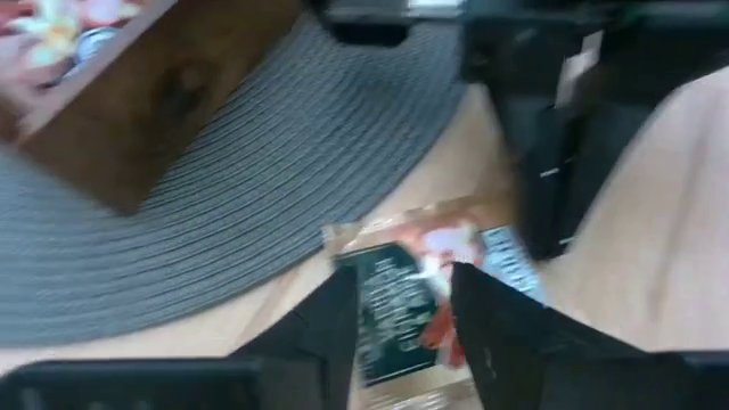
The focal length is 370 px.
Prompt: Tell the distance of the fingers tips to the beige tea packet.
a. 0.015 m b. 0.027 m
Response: b. 0.027 m

